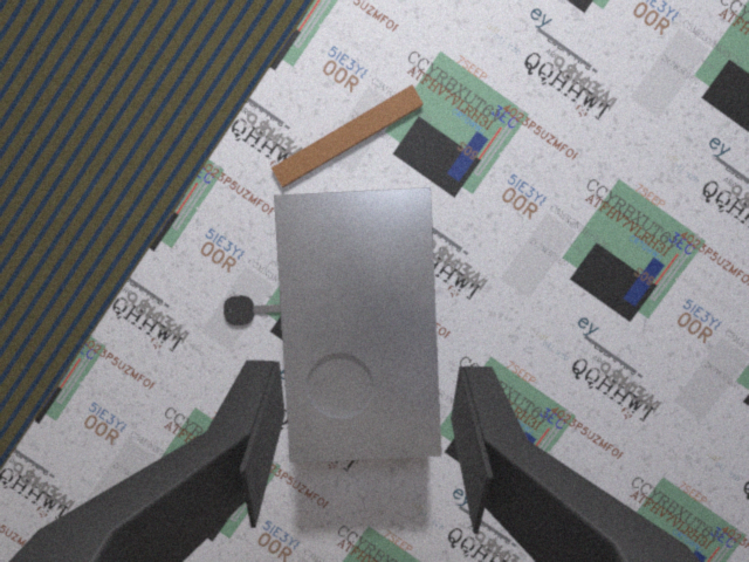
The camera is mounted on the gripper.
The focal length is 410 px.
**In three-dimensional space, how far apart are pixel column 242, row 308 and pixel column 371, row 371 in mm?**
134 mm

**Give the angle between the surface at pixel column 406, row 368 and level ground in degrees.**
0°

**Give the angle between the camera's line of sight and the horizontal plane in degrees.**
87°

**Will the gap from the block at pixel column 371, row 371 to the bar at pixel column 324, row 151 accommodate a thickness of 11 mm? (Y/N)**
Y

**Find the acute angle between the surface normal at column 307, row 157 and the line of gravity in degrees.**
0°

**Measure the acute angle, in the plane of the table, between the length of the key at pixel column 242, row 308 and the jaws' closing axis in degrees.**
4°

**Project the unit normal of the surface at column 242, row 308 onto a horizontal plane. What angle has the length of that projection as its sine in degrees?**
0°

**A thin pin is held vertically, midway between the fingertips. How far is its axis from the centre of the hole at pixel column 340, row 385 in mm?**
55 mm

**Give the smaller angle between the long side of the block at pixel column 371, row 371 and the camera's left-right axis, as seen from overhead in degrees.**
87°

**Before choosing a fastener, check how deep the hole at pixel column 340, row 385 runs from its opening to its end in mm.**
4 mm

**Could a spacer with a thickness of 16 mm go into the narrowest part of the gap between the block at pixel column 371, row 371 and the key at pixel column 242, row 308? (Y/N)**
N

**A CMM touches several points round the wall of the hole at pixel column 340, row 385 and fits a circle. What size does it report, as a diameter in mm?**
45 mm

